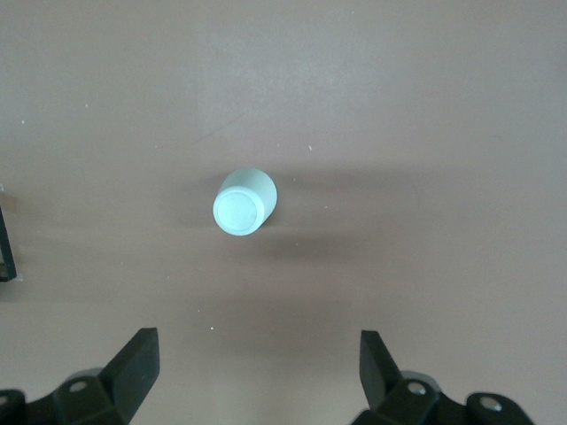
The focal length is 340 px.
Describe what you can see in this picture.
A pale blue-green cup sits on a plain greyish-beige surface, with two black gripper fingers at the bottom and part of a dark object at the left edge.
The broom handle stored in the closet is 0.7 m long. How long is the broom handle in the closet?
0.7 m
Tell me the distance from the viewpoint to the spot at pixel (518, 118). Reply in plain English.
Measured from the camera, the spot at pixel (518, 118) is 41.4 centimeters away.
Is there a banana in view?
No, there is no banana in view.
For the mint cup seen at (244, 202) and the spot at pixel (453, 325), whose distance to the camera is larger? Reply in plain English.
From the camera's viewpoint, the farther of the mint cup seen at (244, 202) and the spot at pixel (453, 325) is the spot at pixel (453, 325).
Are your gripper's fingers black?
Yes, the gripper's fingers are black.
